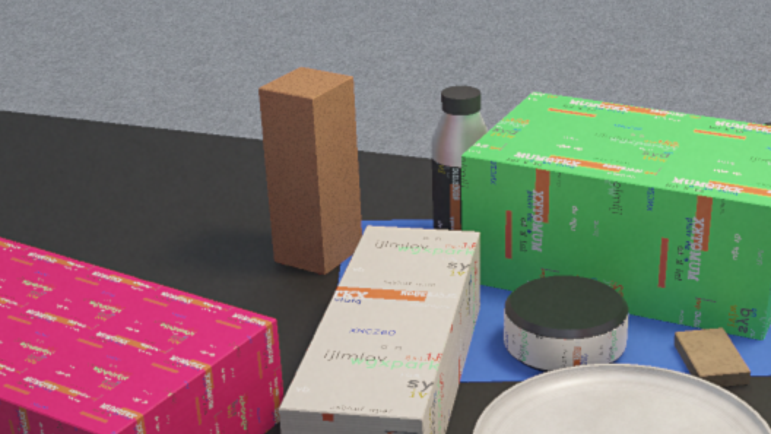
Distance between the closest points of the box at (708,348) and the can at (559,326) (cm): 3.3
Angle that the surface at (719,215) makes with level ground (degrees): 90
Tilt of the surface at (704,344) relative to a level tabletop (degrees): 0
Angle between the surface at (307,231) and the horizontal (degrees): 90
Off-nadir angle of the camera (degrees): 65
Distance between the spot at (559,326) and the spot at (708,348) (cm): 10.6
